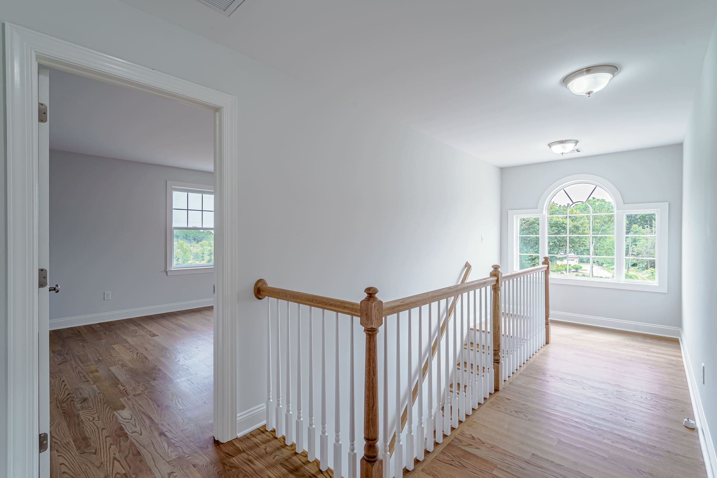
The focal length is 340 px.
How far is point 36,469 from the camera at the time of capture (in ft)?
4.80

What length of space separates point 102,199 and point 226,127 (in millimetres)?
4074

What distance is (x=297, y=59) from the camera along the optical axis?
7.34 ft

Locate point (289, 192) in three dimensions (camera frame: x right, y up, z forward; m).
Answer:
(-0.49, 0.33, 2.41)

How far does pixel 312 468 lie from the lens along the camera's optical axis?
1828 millimetres

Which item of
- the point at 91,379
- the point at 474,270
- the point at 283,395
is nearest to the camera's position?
the point at 283,395

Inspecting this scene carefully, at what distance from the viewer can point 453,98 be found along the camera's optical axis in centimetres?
288

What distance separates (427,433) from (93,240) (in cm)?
517

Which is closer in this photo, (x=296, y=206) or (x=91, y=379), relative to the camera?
(x=296, y=206)

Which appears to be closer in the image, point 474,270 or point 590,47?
point 590,47

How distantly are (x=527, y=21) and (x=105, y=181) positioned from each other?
555cm

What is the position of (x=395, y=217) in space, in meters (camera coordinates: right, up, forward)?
(0.38, 0.22, 3.48)

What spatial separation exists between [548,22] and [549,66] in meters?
0.55

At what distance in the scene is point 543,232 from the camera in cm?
535

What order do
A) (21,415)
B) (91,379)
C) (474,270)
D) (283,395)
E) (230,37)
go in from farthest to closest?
(474,270) > (91,379) > (283,395) > (230,37) > (21,415)

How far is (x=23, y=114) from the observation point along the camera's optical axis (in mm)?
1403

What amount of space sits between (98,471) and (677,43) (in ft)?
13.4

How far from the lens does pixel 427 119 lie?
3.41 meters

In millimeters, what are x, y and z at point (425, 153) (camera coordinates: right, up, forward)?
(790, 1000, 3961)

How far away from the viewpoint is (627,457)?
6.45 feet

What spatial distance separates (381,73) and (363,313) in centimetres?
177

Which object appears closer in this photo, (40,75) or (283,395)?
(40,75)

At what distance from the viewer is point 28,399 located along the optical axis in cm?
143
